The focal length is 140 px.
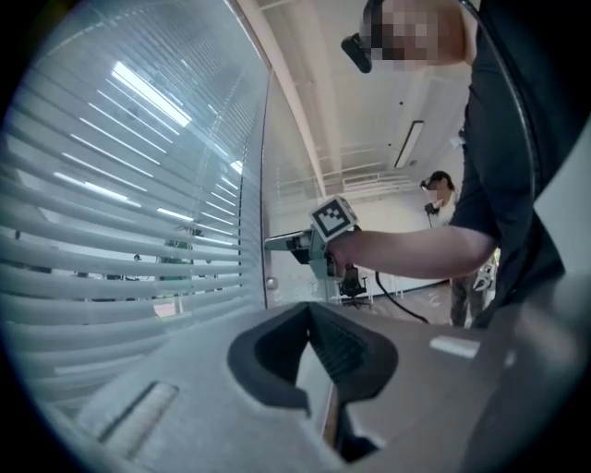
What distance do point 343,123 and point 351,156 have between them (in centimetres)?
84.8

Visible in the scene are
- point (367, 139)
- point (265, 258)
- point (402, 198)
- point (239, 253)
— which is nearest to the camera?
point (239, 253)

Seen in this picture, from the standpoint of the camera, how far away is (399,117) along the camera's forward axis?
1.643 m

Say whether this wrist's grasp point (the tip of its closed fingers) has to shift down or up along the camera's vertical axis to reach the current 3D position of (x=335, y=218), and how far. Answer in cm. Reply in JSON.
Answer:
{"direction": "up", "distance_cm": 7.9}

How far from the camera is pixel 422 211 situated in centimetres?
277.6

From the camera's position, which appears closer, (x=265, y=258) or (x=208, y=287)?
(x=208, y=287)

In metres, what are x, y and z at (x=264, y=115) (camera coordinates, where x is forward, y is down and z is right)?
(0.439, -0.455, -0.136)

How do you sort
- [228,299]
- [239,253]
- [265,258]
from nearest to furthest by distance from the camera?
1. [228,299]
2. [239,253]
3. [265,258]

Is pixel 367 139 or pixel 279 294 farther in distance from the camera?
pixel 367 139

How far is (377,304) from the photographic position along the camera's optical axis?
2.775m

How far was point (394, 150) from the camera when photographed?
2358 mm

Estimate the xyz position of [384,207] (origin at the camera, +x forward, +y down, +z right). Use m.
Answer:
(3.114, -0.637, 2.096)

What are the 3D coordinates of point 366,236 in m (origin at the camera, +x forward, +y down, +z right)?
(0.250, 0.007, 0.126)

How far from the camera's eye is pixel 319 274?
0.935 ft

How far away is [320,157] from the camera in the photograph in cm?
271.5

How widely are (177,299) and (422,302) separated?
3965 mm

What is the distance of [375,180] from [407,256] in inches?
132.61

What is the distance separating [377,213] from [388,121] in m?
2.029

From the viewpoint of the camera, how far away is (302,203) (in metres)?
0.818

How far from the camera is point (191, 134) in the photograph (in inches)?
6.79

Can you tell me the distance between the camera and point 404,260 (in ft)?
0.704

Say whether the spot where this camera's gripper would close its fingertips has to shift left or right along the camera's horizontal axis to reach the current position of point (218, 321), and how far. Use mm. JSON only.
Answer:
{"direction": "left", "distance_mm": 141}

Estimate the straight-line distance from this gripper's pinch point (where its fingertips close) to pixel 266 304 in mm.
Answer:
243

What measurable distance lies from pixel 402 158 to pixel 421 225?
1795 millimetres

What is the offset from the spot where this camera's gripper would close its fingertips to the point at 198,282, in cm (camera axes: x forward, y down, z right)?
(6.3, 1.9, -15.7)

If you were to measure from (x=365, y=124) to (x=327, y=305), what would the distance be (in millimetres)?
2863

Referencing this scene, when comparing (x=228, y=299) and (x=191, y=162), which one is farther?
(x=228, y=299)
